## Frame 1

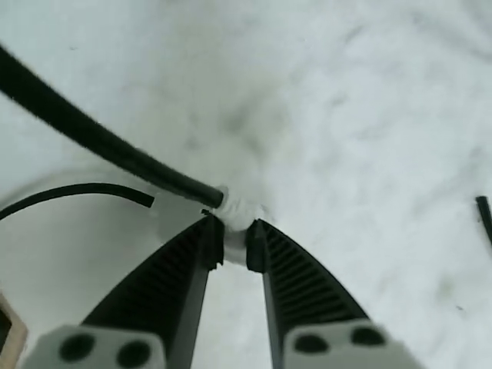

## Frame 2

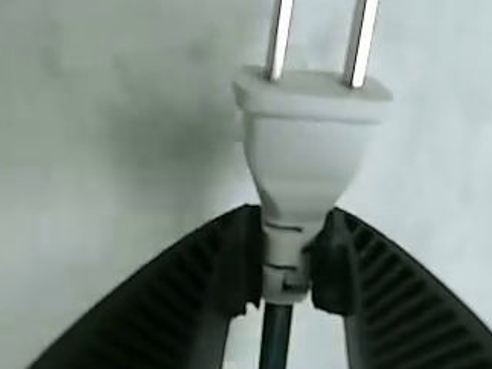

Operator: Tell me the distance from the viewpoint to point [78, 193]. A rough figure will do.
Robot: Approximately 6 inches.
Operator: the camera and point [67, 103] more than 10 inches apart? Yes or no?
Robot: No.
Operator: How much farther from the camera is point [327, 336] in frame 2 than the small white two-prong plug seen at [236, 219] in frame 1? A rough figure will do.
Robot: 1 inch.
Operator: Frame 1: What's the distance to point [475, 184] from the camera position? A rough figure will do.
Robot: Approximately 7 inches.
